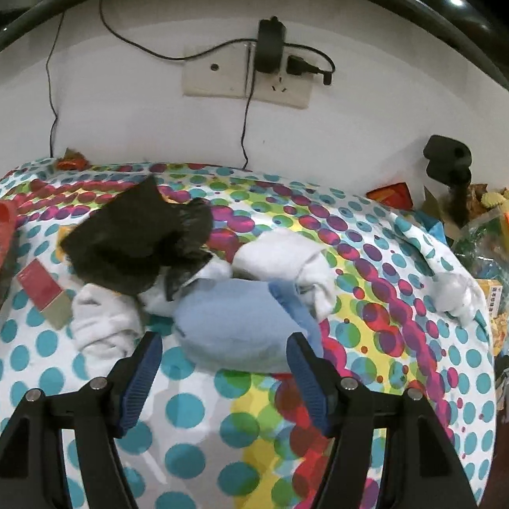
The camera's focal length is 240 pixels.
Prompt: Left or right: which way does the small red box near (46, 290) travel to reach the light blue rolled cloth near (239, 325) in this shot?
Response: right

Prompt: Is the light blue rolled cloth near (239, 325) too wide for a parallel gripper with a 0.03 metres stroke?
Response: yes

